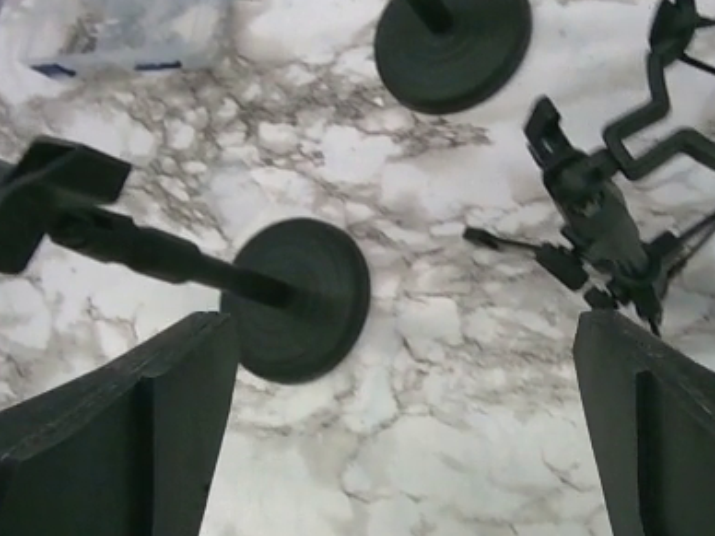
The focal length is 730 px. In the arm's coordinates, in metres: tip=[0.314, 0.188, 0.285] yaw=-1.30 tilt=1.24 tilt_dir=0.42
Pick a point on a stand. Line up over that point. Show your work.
Stand: pixel (295, 286)
Going straight down, the gripper lands at: (627, 424)
Offset right in the image: about -0.198 m
Offset up in the image: about 0.092 m
Image right, in the arm's axes = (cos(yaw), sin(yaw)) = (cos(-1.30), sin(-1.30)) = (0.267, -0.964)
Image up, in the arm's axes = (-sin(yaw), cos(yaw)) = (0.964, 0.267)
Move = offset right * image right + offset up * image up = -0.198 * (0.267, -0.964) + 0.092 * (0.964, 0.267) = (0.036, 0.215) m
Target = tip + move = (0.314, 0.188) + (0.036, 0.215) = (0.350, 0.403) m
Length of the move = sqrt(0.036^2 + 0.215^2) = 0.218 m
Lined up before the move (within 0.02 m)? 0.218 >= 0.02, so no
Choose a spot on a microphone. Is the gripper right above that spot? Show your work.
Microphone: pixel (452, 41)
Going straight down, the gripper lands at: (627, 424)
Offset right in the image: about -0.084 m
Offset up in the image: about 0.241 m
Image right, in the arm's axes = (cos(yaw), sin(yaw)) = (cos(-1.30), sin(-1.30)) = (0.267, -0.964)
Image up, in the arm's axes = (-sin(yaw), cos(yaw)) = (0.964, 0.267)
Move = offset right * image right + offset up * image up = -0.084 * (0.267, -0.964) + 0.241 * (0.964, 0.267) = (0.210, 0.145) m
Target = tip + move = (0.314, 0.188) + (0.210, 0.145) = (0.524, 0.333) m
Length of the move = sqrt(0.210^2 + 0.145^2) = 0.255 m
Lined up (within 0.02 m)? 0.255 >= 0.02, so no
